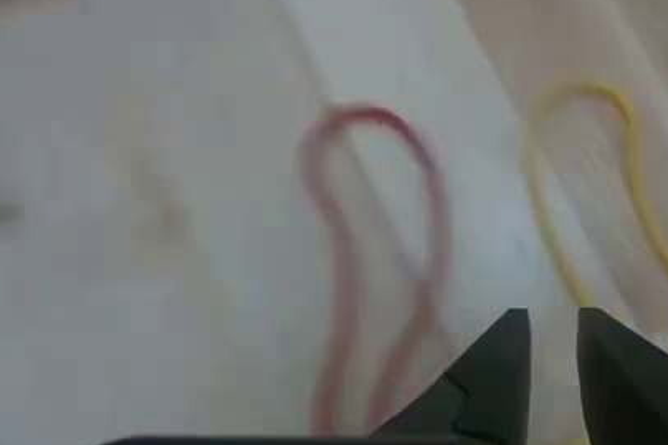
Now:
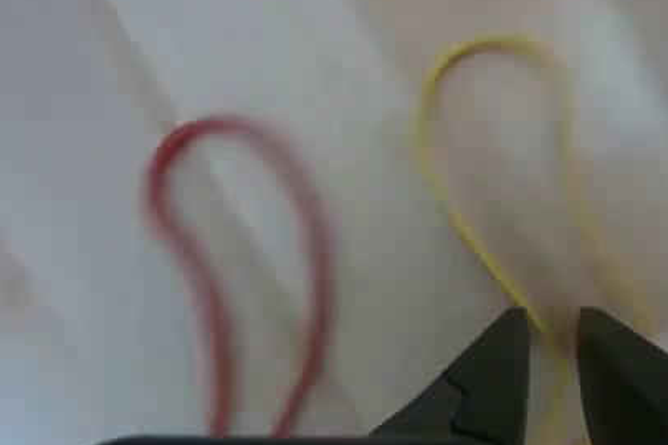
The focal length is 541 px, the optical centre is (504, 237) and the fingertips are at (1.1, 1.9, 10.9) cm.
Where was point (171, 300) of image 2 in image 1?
[308, 245]
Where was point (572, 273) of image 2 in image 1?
[638, 253]
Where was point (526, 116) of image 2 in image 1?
[608, 142]
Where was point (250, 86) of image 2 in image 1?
[395, 87]
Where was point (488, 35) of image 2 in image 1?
[581, 79]
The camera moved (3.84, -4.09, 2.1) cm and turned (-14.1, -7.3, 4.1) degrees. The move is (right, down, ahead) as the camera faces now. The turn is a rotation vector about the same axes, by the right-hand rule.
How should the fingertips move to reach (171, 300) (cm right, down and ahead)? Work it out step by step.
In image 1: (308, 245)
Lens distortion: small
Without the rotation = (308, 245) rotated by (14.1, 7.3, -4.1) degrees = (376, 123)
Parallax in x = 376 − 171 = 205 px
Pixels from centre = 376 − 504 = -128 px
Depth = (focal length × move right − pixels from centre × move ahead) ÷ parallax = (541 × 3.84 − (-128) × 2.1) ÷ 205 = (2077.44 − (-268.8)) ÷ 205 = 2346.24 ÷ 205 = 11.4 cm
Right of the camera = (x − centre x) × depth ÷ focal length = (171 − 504) × 11.4 ÷ 541 = -7.0 cm
Down from the camera = (y − centre y) × depth ÷ focal length = (300 − 237) × 11.4 ÷ 541 = 1.3 cm
From the fingertips = (right, down, depth) − fingertips = (-7.0, 1.3, 11.4) − (1.1, 1.9, 10.9) = (-8.1, -0.6, 0.5) cm
If I closed now, would that point be between the fingertips? no
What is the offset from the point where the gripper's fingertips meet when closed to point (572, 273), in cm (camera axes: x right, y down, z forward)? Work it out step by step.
In image 1: (638, 253)
Lens distortion: small
Without the rotation = (638, 253) rotated by (14.1, 7.3, -4.1) degrees = (715, 103)
Parallax in y = 103 − 273 = -170 px
Pixels from centre = 103 − 237 = -134 px
Depth = (focal length × move down − pixels from centre × move ahead) ÷ parallax = (541 × (-4.09) − (-134) × 2.1) ÷ (-170) = (-2212.69 − (-281.4)) ÷ (-170) = -1931.29 ÷ (-170) = 11.4 cm
Right of the camera = (x − centre x) × depth ÷ focal length = (572 − 504) × 11.4 ÷ 541 = 1.4 cm
Down from the camera = (y − centre y) × depth ÷ focal length = (273 − 237) × 11.4 ÷ 541 = 0.8 cm
From the fingertips = (right, down, depth) − fingertips = (1.4, 0.8, 11.4) − (1.1, 1.9, 10.9) = (0.3, -1.1, 0.5) cm
If I closed now, would that point be between the fingertips? maybe
